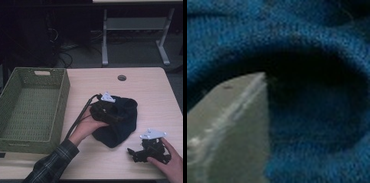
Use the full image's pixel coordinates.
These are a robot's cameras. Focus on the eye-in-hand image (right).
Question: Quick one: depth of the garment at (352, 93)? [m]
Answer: 0.146 m, roughly.

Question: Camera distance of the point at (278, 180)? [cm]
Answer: Roughly 11.3 cm from the viewpoint.

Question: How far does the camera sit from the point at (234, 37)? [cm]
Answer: The camera is 14.7 cm from the point at (234, 37).

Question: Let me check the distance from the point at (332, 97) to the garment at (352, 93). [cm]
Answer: approx 0.8 cm

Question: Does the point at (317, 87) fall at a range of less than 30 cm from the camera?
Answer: yes

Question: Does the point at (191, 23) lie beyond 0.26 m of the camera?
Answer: no

